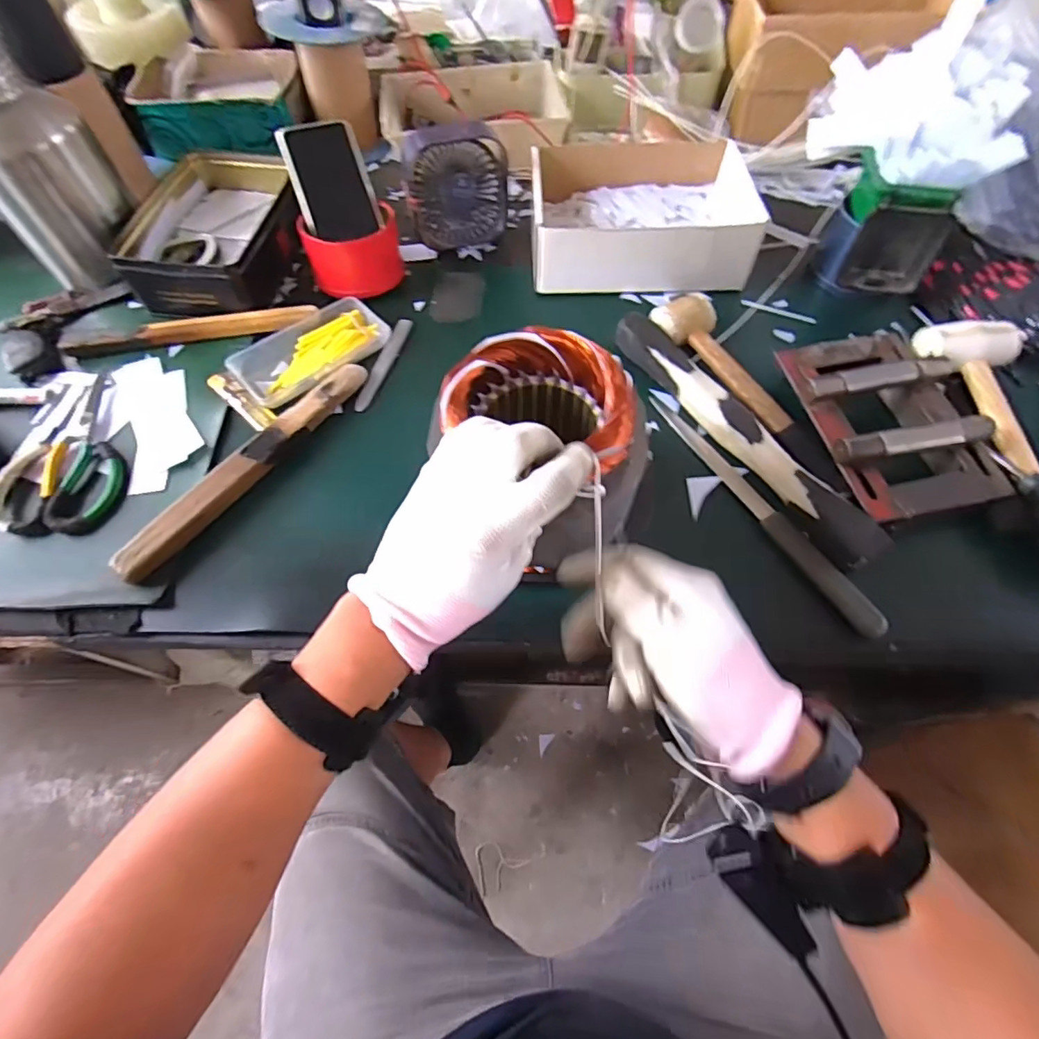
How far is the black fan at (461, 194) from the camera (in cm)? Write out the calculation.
Edge pixels: (455, 122), (455, 251)
Real size ≈ 15.0 cm
Size in the image = 251 - 122 = 129 px
Focal length ≈ 540 px
Depth = focal length × real size / size in the image = 540 × 15.0 / 129 = 62.8 cm
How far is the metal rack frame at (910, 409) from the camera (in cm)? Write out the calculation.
Edge pixels: (777, 354), (1013, 494)
Real size ≈ 24.8 cm
Size in the image = √((1013 - 777)² + (494 - 354)²) = 274 px
Depth = focal length × real size / size in the image = 540 × 24.8 / 274 = 48.9 cm
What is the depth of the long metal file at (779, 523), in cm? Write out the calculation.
Edge pixels: (650, 399), (882, 635)
Real size ≈ 29.3 cm
Size in the image = √((882 - 650)² + (635 - 399)²) = 331 px
Depth = focal length × real size / size in the image = 540 × 29.3 / 331 = 47.8 cm
